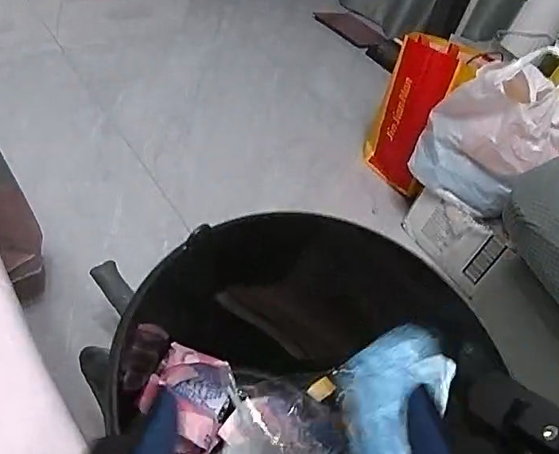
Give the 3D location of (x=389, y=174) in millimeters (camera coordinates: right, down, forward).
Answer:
(259, -127, 1137)

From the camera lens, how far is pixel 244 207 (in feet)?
3.056

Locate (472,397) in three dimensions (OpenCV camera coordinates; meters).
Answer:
(0.072, 0.062, 0.164)

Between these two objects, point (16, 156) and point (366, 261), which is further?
point (16, 156)

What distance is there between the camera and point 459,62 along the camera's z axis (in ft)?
3.195

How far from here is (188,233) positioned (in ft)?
2.759

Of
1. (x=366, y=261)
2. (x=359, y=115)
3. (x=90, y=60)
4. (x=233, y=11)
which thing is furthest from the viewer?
(x=233, y=11)

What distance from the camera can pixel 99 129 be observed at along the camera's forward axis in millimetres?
955

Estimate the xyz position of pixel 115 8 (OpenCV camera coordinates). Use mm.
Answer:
(-517, -703, 1383)

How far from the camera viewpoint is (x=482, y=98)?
0.798m

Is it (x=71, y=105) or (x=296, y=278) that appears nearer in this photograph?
(x=296, y=278)

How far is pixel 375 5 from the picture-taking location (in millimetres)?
2037

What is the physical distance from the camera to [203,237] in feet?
0.763

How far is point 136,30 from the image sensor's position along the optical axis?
51.68 inches

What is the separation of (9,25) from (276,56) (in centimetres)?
81.1

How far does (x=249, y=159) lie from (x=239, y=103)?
0.734 feet

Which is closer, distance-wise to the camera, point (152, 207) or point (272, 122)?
point (152, 207)

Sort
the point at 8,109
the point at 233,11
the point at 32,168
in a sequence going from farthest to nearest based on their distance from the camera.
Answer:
the point at 233,11, the point at 8,109, the point at 32,168

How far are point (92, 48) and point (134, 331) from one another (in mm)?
1190

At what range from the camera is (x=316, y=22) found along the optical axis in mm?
1820

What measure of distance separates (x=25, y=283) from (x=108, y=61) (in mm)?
704

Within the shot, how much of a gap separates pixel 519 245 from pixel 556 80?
68.9 centimetres

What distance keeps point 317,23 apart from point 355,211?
3.613ft
